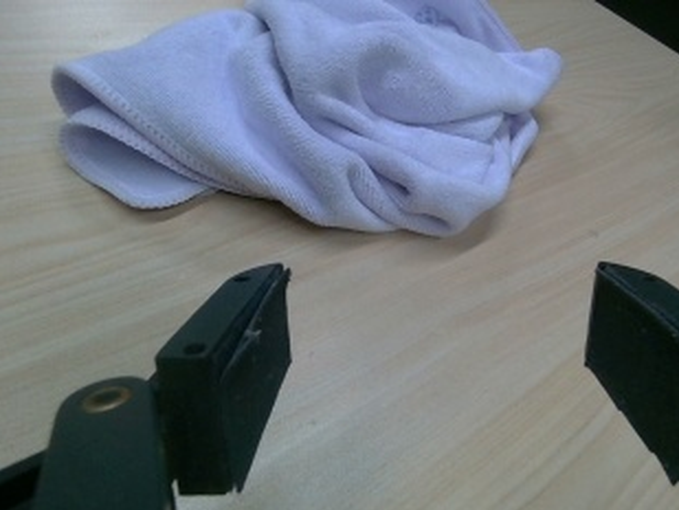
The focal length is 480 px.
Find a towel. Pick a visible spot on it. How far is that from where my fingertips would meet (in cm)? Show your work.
Where the fingertips would meet: pixel (434, 295), depth ≈ 11.4 cm
Towel: pixel (324, 108), depth ≈ 20.4 cm
Forward = object depth - fingertip depth = 20.4 - 11.4 = 9.0 cm
Right of the fingertips ≈ -3.9 cm
Down from the fingertips ≈ -7.4 cm
Total distance = √(forward² + right² + down²) = √(9.0² + (-3.9)² + (-7.4)²) = 12.3 cm
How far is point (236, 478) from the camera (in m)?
0.07
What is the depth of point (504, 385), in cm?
18.6
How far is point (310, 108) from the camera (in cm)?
20.4
